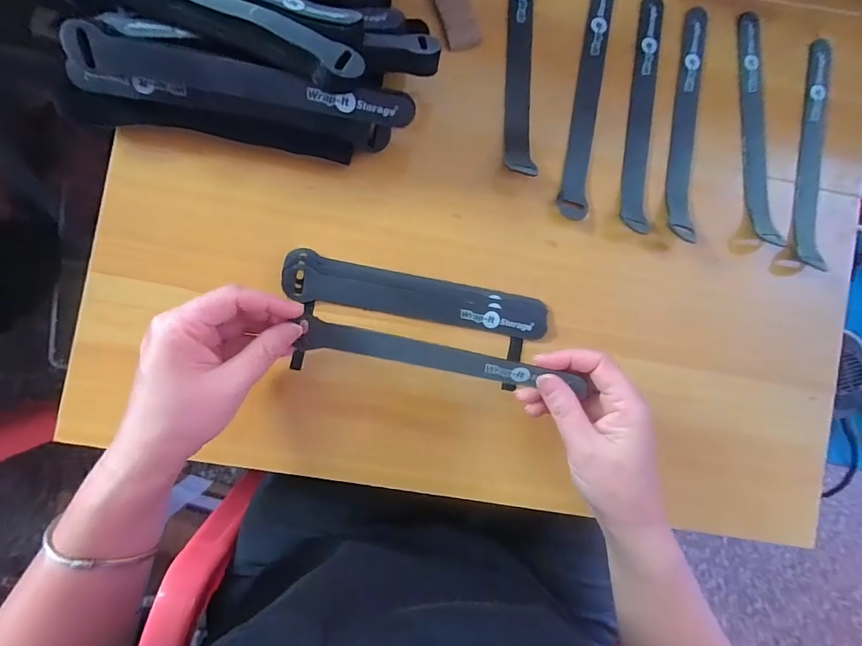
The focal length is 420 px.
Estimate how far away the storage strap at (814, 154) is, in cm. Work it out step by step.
Endpoints: (814, 41), (808, 266)
Actual size ≈ 19.0 cm
Apparent size = √((814 − 808)² + (266 − 41)²) = 225 px
Depth = focal length × actual size / apparent size = 420 × 19.0 / 225 = 35.5 cm
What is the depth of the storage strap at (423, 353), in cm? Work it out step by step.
Endpoints: (303, 333), (586, 380)
Actual size ≈ 19.6 cm
Apparent size = √((586 − 303)² + (380 − 333)²) = 287 px
Depth = focal length × actual size / apparent size = 420 × 19.6 / 287 = 28.7 cm
